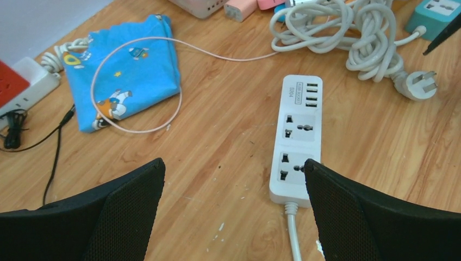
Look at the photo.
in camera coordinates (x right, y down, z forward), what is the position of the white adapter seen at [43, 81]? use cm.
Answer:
(-31.1, -8.4, 37.8)
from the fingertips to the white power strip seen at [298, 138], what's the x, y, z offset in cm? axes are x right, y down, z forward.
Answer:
(7.1, -1.3, 10.7)
